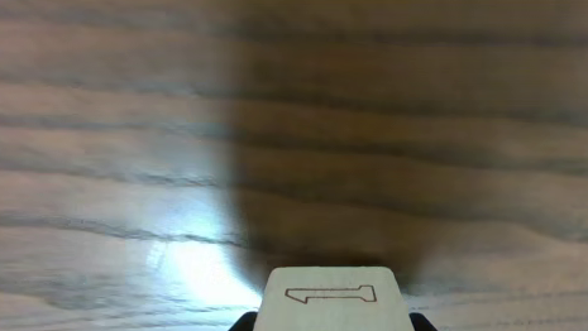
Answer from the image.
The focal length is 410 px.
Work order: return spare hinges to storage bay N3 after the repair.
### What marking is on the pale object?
An outlined numeral 1, lying sideways

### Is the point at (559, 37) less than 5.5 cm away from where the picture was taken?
No

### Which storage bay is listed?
Bay N3

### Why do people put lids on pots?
A lid traps heat and steam, so food cooks faster.

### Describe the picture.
A pale object with a dark outlined marking sits between black gripper tips above a wood-grained surface with a bright glare and a shadow.

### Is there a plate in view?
No, there isn't

